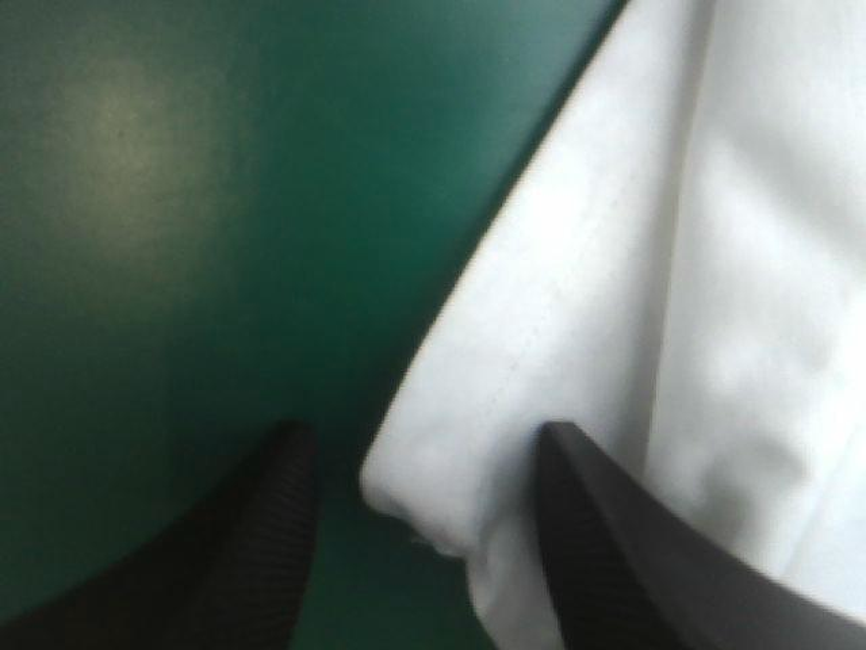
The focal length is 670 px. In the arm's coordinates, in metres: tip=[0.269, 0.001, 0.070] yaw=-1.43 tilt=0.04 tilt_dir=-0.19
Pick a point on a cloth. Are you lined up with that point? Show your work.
Cloth: at (659, 291)
Going straight down, the gripper lands at: (436, 467)
Gap right in the image ≈ 0.040 m
Gap up in the image ≈ 0.029 m
Image right, in the arm's axes = (cos(yaw), sin(yaw)) = (cos(-1.43), sin(-1.43)) = (0.140, -0.990)
Image up, in the arm's axes = (-sin(yaw), cos(yaw)) = (0.990, 0.140)
Move = gap right · image right + gap up · image up = 0.040 · (0.140, -0.990) + 0.029 · (0.990, 0.140) = (0.034, -0.036) m
New position = tip + move = (0.269, 0.001) + (0.034, -0.036) = (0.303, -0.035) m
Length of the move = √(0.034² + (-0.036)²) = 0.050 m
Lined up (within 0.02 m)? 0.050 ≥ 0.02, so no
